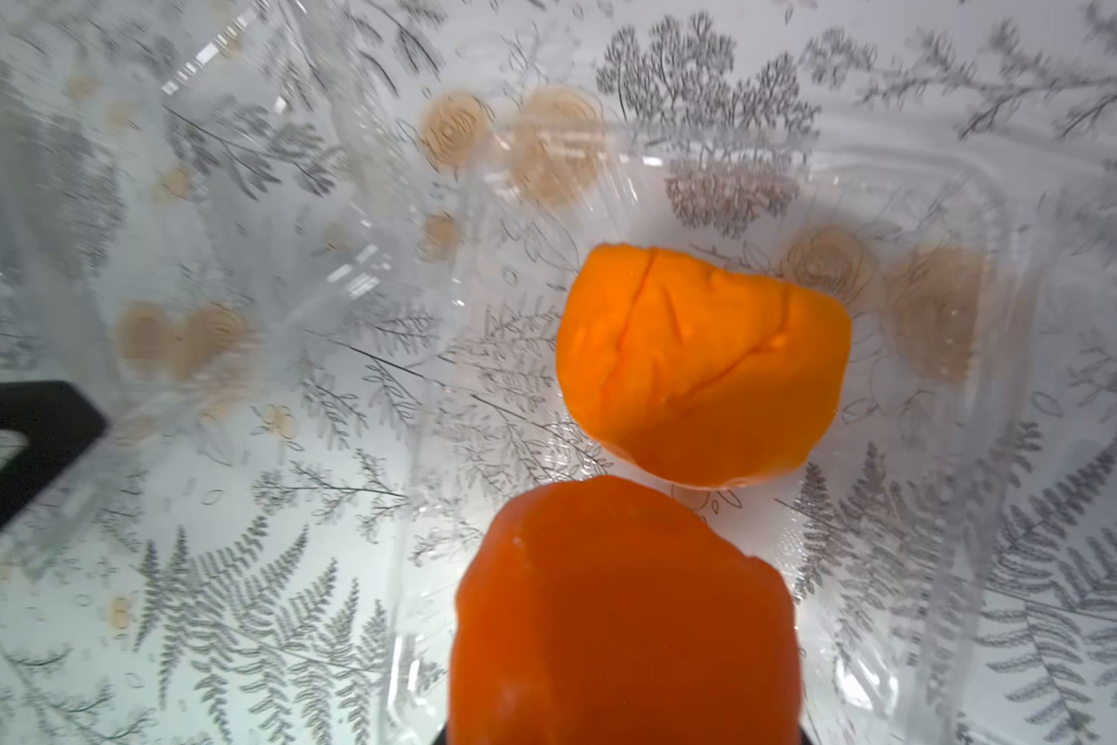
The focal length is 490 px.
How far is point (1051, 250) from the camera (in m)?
0.15
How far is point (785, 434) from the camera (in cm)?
11.5
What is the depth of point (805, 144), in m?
0.16
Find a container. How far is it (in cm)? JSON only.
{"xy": [885, 226], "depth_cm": 15.7}
